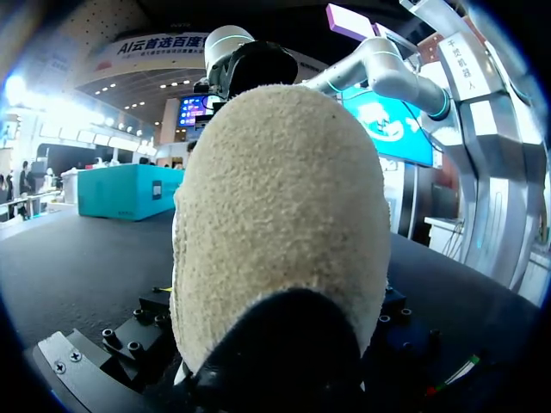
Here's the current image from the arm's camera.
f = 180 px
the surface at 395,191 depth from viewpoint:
185.7 cm
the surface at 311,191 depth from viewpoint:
5.9 cm
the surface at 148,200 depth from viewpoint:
39.9 cm
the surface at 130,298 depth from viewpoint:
10.8 cm
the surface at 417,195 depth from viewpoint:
152.0 cm
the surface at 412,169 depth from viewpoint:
155.5 cm
